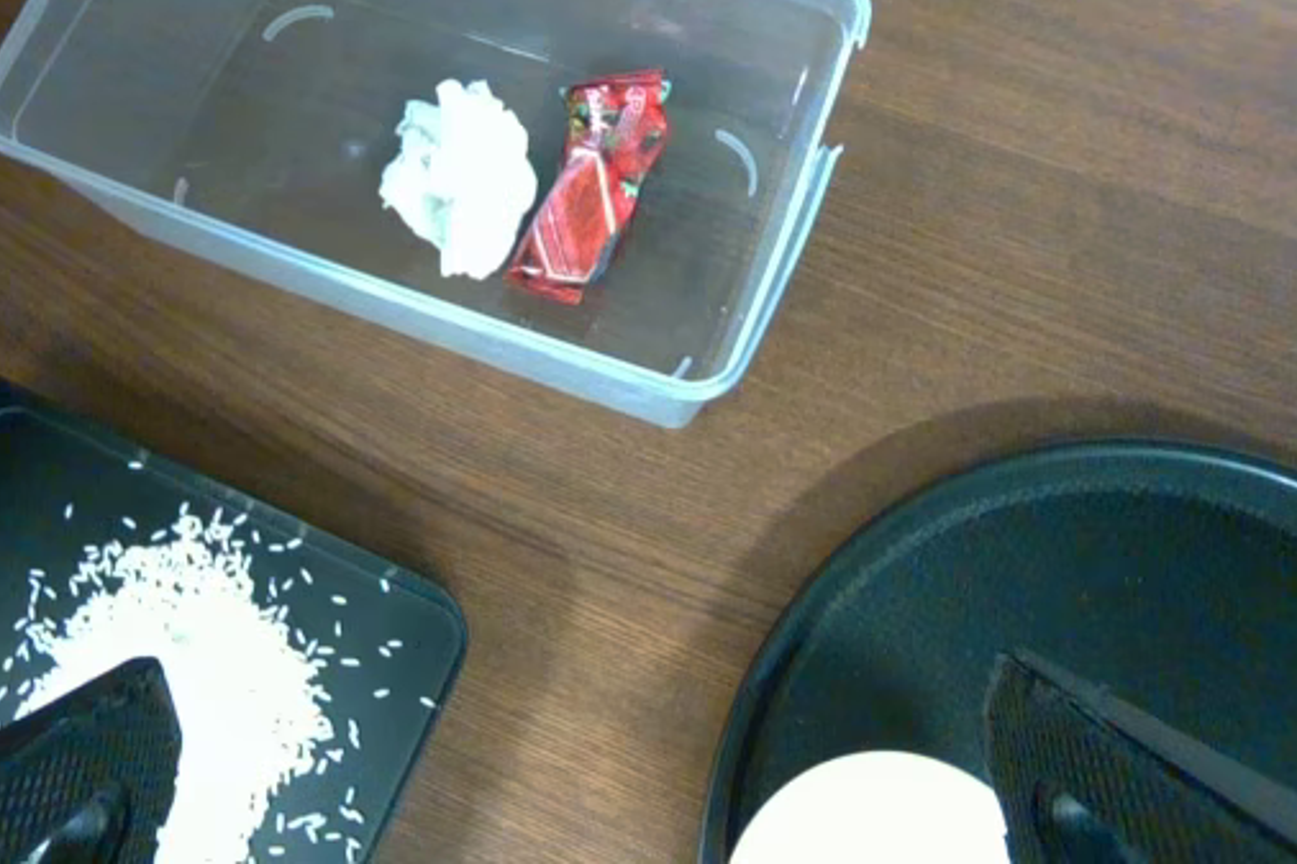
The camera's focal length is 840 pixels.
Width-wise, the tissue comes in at 2.7 inches.
